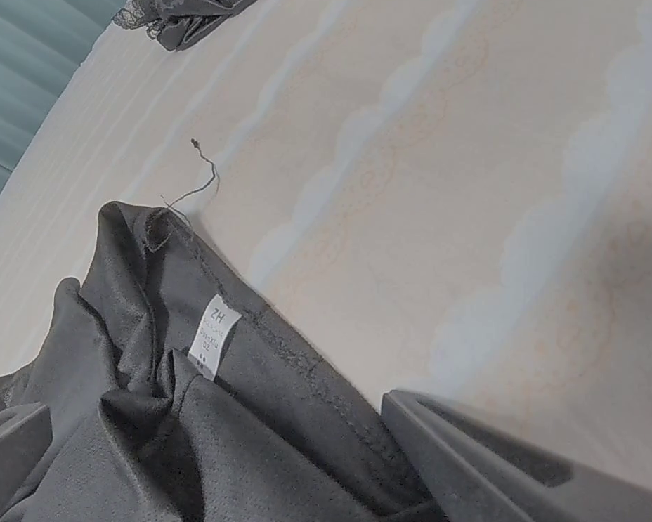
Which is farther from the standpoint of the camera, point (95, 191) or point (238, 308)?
point (95, 191)

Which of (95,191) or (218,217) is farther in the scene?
(95,191)

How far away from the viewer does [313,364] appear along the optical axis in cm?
11.3

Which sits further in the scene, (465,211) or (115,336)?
(115,336)

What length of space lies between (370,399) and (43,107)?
1716mm

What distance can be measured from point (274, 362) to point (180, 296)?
62 mm

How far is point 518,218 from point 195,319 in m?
0.12

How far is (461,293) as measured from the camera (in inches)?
3.97

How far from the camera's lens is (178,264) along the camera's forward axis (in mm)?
164

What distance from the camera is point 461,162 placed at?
114 millimetres

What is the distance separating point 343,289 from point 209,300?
0.06m

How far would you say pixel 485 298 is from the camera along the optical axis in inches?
3.81

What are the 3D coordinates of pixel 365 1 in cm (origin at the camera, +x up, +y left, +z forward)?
(13.3, -2.9, 17.0)

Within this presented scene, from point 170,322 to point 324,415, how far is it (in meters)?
0.08

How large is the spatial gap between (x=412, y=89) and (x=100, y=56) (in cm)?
86.7

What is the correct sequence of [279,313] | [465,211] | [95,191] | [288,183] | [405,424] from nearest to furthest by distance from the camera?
[405,424] < [465,211] < [279,313] < [288,183] < [95,191]

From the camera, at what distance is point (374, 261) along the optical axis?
118 mm

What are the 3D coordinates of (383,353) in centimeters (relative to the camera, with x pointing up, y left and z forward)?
(-2.6, -1.7, 10.6)

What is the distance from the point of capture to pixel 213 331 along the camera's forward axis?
0.14 metres

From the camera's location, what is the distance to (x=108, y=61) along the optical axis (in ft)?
1.79

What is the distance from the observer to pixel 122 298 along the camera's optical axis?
6.09 inches

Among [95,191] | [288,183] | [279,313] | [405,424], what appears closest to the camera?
[405,424]

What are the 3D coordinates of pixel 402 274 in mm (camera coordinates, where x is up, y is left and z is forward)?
(-4, -23, 112)
